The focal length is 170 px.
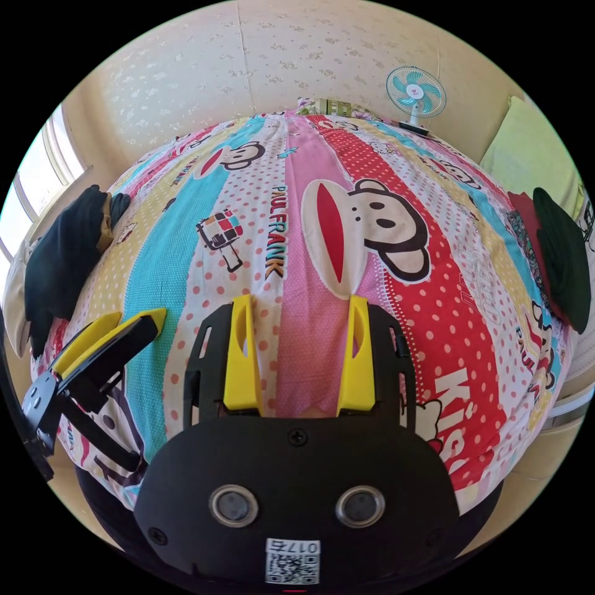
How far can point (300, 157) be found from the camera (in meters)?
0.293

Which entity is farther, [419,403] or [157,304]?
[157,304]

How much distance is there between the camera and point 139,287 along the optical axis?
16.4cm

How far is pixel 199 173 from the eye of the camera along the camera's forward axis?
11.32 inches

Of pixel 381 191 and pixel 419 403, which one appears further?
pixel 381 191

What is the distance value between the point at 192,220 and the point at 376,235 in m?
0.253

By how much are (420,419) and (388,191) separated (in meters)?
0.307

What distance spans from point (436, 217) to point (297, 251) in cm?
23.3

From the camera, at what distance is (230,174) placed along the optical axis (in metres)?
0.271

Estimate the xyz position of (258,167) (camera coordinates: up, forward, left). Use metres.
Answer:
(0.271, 0.278, 0.071)

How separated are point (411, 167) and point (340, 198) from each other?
26.7 cm

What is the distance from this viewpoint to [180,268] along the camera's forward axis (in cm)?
17.3

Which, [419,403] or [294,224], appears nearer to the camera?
[419,403]

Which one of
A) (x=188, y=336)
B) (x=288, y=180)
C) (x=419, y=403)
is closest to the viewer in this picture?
(x=419, y=403)

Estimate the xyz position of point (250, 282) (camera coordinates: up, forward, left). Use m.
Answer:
(0.021, 0.163, 0.043)

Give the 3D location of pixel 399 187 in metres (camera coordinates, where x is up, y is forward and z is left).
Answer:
(0.206, 0.232, -0.184)

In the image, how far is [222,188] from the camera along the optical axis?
0.249 m

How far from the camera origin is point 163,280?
167 millimetres

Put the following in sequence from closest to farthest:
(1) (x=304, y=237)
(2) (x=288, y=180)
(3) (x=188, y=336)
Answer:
1. (3) (x=188, y=336)
2. (1) (x=304, y=237)
3. (2) (x=288, y=180)

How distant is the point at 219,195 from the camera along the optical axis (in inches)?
9.43

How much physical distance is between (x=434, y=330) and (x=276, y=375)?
5.66 inches

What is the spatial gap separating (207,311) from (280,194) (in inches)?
7.88

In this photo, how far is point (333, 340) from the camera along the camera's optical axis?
0.132 m
